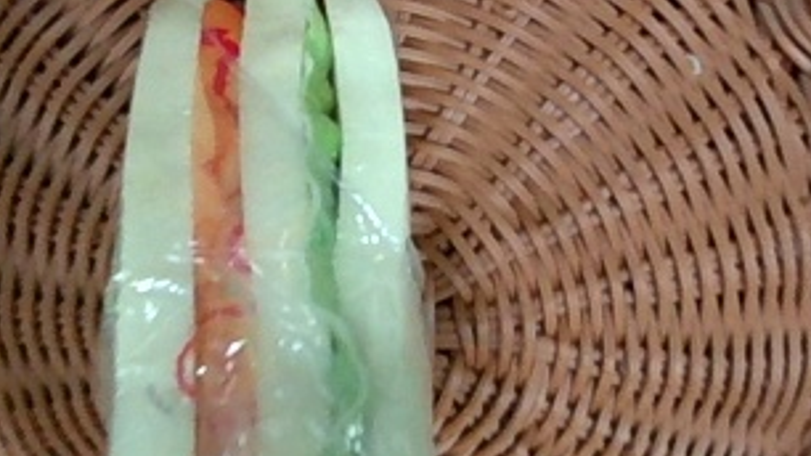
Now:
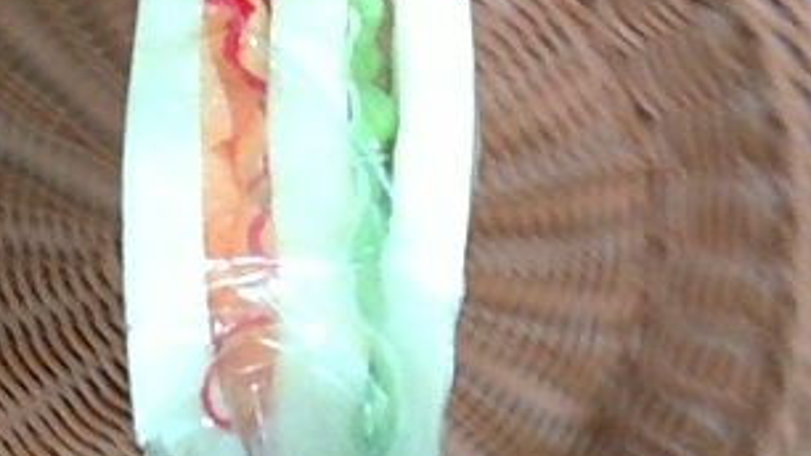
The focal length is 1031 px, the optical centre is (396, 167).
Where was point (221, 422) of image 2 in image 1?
moved
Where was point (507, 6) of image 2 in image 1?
[702, 73]
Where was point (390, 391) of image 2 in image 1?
moved
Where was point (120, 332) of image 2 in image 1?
hidden
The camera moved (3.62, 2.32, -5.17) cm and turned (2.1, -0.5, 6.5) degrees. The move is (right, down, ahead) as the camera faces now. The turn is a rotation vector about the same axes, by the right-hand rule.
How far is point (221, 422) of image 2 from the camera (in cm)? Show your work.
In image 1: it moved, so can't triangulate
Depth by eye ≈ 11.1 cm
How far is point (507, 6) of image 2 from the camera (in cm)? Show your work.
In image 1: (702, 73)
Lens distortion: small
Without the rotation = (702, 73) rotated by (-2.1, 0.5, -6.5) degrees = (700, 76)
Shift in x = 700 − 507 = 193 px
Pixels from centre = 700 − 396 = 304 px
Depth = (focal length × move right − pixels from centre × move ahead) ÷ shift = (1031 × 3.62 − 304 × (-5.17)) ÷ 193 = (3732.22 − (-1571.68)) ÷ 193 = 5303.9 ÷ 193 = 27.5 cm
